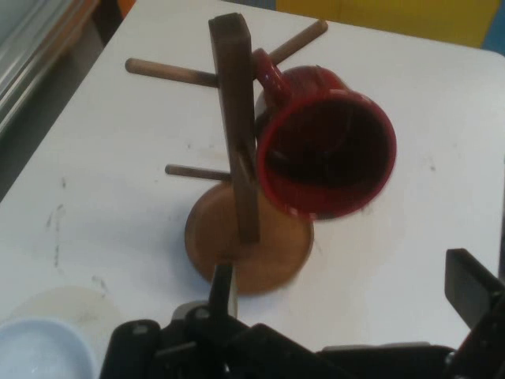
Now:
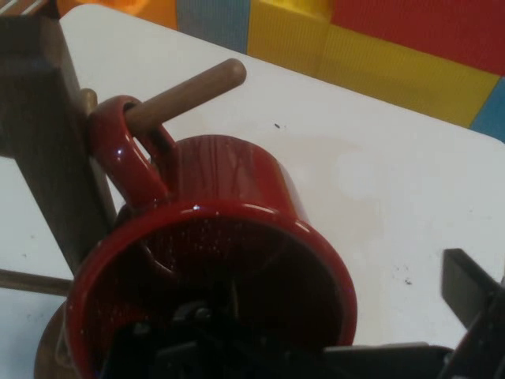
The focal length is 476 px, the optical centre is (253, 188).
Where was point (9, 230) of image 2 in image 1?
[140, 167]
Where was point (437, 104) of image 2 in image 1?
[449, 31]
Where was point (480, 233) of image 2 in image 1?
[488, 126]
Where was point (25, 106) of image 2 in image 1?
[232, 58]
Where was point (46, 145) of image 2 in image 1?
[236, 78]
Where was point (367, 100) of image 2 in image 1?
[388, 35]
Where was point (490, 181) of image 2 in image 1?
[493, 86]
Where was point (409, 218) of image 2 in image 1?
[431, 122]
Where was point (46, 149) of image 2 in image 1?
[235, 80]
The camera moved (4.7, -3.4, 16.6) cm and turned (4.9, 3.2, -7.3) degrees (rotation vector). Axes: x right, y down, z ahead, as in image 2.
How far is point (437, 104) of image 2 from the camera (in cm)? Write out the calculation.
In image 1: (449, 31)
Lens distortion: small
Without the rotation = (449, 31) rotated by (-4.9, -3.2, 7.3) degrees = (430, 101)
Shift in x = 430 - 437 = -7 px, too small to triangulate
Depth by eye ≈ 89.3 cm
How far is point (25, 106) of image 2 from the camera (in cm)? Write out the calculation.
In image 1: (232, 58)
Lens distortion: small
Without the rotation = (232, 58) rotated by (-4.9, -3.2, 7.3) degrees = (220, 97)
Shift in x = 220 - 25 = 195 px
Pixels from centre = 220 - 253 = -33 px
Depth = (focal length × move right - pixels from centre × move ahead) / shift = (476 × 4.7 - (-33) × 16.6) / 195 = (2237.2 - (-547.8)) / 195 = 2785 / 195 = 14.3 cm
